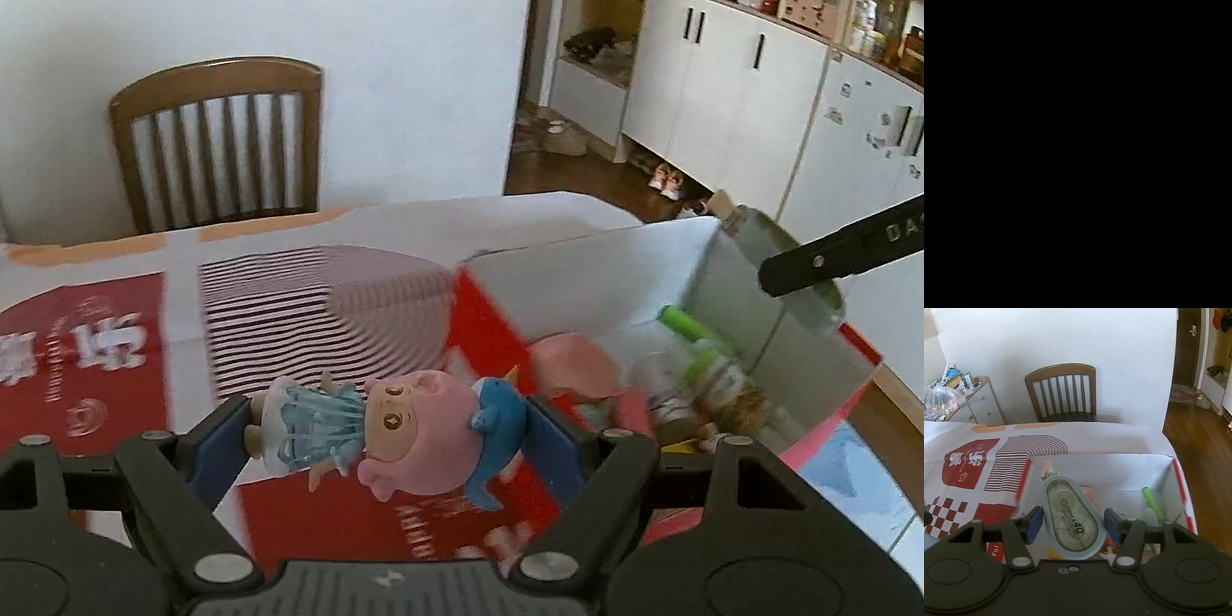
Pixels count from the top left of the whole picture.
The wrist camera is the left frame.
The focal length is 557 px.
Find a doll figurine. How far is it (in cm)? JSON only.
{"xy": [386, 434], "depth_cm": 12.7}
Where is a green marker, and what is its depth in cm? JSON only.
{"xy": [685, 323], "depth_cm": 45.8}
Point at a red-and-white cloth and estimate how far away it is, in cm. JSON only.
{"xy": [53, 364], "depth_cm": 39.1}
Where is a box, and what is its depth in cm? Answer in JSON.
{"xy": [578, 260], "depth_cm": 40.1}
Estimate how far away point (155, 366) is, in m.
0.40
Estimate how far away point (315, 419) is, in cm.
13.2
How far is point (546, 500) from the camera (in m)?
0.29
